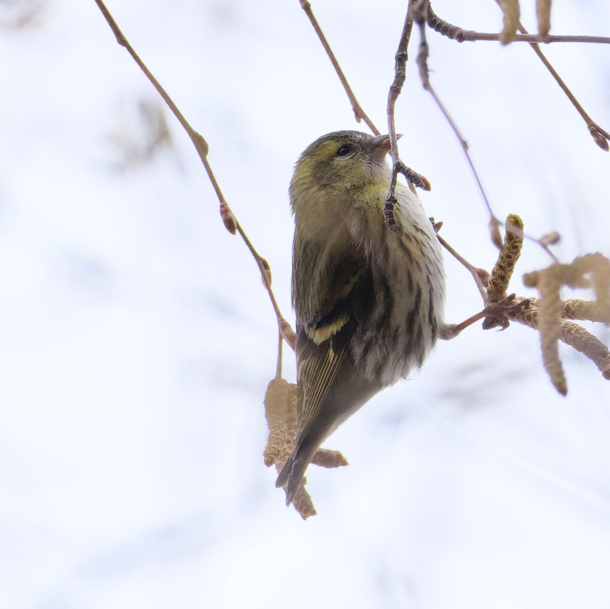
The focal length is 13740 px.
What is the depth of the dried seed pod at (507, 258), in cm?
386.1
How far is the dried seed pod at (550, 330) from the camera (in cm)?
302.8
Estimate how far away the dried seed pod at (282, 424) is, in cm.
387.1
